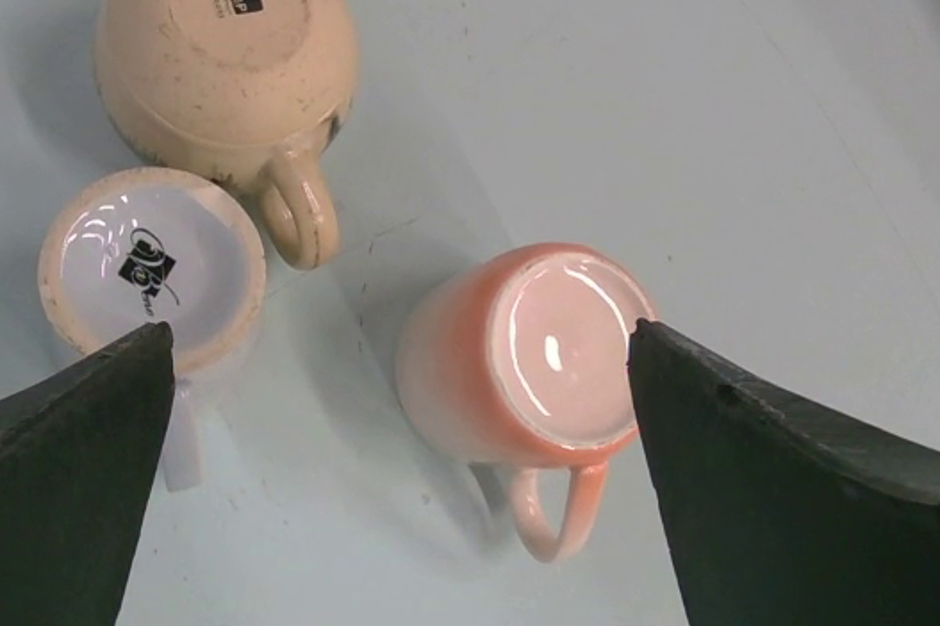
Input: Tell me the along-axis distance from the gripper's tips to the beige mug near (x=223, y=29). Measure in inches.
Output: 5.7 in
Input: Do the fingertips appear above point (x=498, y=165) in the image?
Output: no
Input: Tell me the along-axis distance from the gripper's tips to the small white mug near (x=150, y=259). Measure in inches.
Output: 2.7 in
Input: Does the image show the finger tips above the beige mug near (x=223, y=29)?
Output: no
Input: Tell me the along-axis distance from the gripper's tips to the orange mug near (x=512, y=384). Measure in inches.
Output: 2.1 in
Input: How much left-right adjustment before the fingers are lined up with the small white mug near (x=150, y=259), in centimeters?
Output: 8.0 cm to the left
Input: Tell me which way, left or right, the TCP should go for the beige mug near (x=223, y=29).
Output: left
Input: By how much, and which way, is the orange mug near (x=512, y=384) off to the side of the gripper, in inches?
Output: 1.5 in to the right
